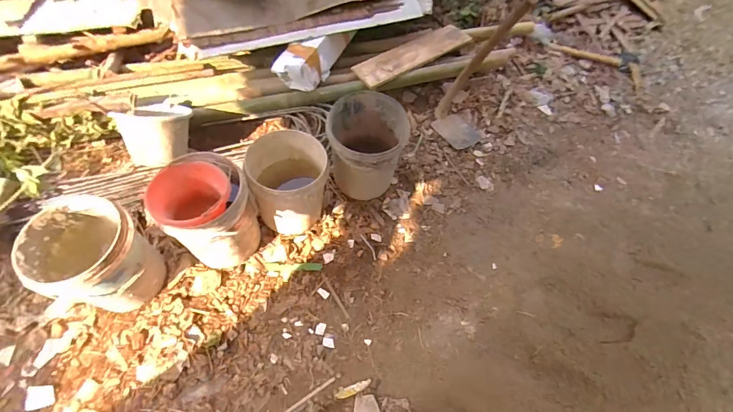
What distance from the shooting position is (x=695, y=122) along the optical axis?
180.0cm

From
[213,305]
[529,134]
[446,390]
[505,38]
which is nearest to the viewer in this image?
[446,390]

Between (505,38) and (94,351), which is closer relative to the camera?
(94,351)

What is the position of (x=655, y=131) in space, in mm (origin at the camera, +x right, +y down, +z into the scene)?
(1427, -369, 1801)

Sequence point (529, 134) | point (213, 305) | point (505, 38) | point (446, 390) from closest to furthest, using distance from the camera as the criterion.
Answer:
1. point (446, 390)
2. point (213, 305)
3. point (529, 134)
4. point (505, 38)

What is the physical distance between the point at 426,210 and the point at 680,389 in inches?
38.44

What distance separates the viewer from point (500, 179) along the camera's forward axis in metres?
1.676

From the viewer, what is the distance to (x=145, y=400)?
1191 mm

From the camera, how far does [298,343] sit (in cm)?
130.7

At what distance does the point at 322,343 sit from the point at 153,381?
1.868 ft

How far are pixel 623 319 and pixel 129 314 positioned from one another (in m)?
1.753

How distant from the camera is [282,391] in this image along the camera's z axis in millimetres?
1233

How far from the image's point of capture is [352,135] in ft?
5.239

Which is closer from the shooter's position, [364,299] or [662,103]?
[364,299]

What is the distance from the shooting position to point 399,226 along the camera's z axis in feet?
5.112

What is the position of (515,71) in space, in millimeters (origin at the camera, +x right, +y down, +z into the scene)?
(806, -729, 1978)

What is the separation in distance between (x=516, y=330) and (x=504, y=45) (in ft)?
5.069

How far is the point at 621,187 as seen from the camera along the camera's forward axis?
1663 millimetres

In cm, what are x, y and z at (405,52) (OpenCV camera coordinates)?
(19.6, -76.7, 182.0)

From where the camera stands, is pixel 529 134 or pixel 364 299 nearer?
pixel 364 299

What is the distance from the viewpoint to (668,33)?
2.071m

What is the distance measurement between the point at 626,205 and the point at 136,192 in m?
2.110

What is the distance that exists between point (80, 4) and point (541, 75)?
2.428 meters
